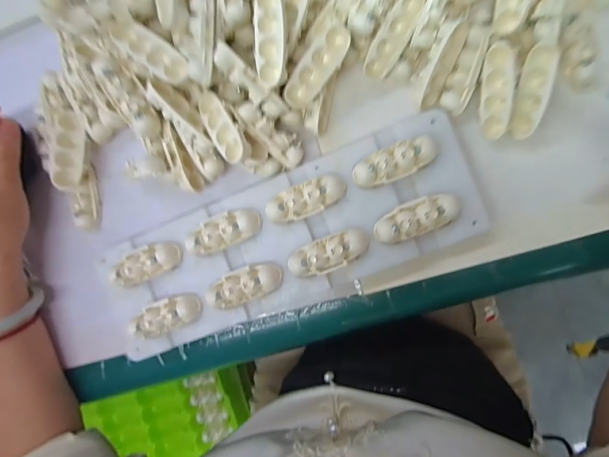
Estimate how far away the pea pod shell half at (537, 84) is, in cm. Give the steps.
Endpoints: (547, 42), (521, 139)
Real span ≈ 7.2 cm
Span in pixels = √((547 - 521)² + (139 - 42)²) = 100 px
Focal length ≈ 370 px
Distance from the camera = focal length × real span / span in pixels = 370 × 7.2 / 100 = 26.6 cm
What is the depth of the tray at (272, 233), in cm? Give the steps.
Endpoints: (128, 317), (470, 167)
Real span ≈ 30.0 cm
Span in pixels = √((470 - 128)² + (317 - 167)²) = 373 px
Distance from the camera = focal length × real span / span in pixels = 370 × 30.0 / 373 = 29.8 cm
